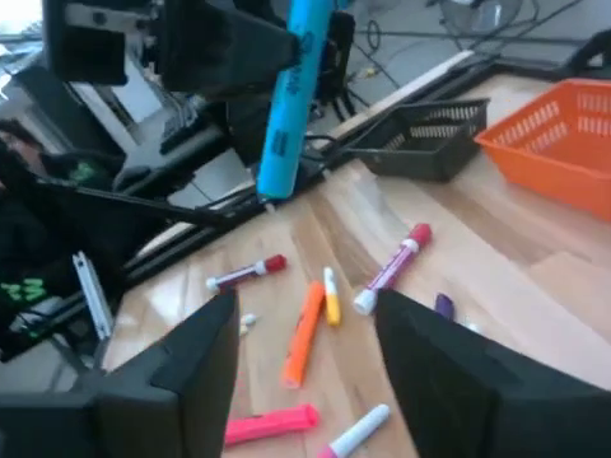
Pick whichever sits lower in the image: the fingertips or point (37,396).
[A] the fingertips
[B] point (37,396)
B
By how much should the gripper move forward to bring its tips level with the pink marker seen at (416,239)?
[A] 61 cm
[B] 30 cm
B
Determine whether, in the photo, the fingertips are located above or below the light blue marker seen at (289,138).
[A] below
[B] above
A
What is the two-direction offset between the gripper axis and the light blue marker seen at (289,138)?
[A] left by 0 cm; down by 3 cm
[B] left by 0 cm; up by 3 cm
B
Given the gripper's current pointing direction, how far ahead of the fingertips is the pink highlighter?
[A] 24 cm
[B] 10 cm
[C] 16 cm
C
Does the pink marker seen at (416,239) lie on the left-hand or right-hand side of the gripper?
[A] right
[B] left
A
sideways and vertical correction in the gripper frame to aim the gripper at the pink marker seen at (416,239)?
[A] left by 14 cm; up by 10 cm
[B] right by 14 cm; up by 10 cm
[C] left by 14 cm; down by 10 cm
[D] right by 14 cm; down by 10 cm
D
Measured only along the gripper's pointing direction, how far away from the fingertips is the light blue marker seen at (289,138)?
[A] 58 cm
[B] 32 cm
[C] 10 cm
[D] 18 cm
C
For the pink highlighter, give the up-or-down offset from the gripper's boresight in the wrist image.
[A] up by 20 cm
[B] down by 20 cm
B
